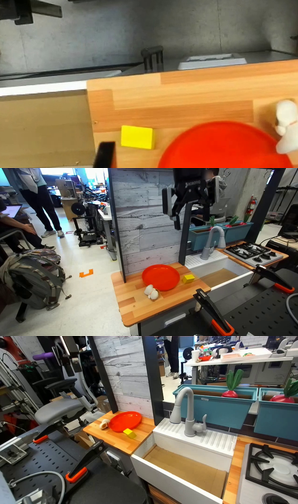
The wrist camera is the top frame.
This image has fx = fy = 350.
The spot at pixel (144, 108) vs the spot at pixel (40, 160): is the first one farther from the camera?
No.
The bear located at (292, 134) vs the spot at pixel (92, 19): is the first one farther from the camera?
No.
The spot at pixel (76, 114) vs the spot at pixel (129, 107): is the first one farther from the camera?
Yes.
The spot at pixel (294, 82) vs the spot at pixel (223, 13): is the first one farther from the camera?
No.
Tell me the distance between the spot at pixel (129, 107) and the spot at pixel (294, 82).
About 8.7 inches.
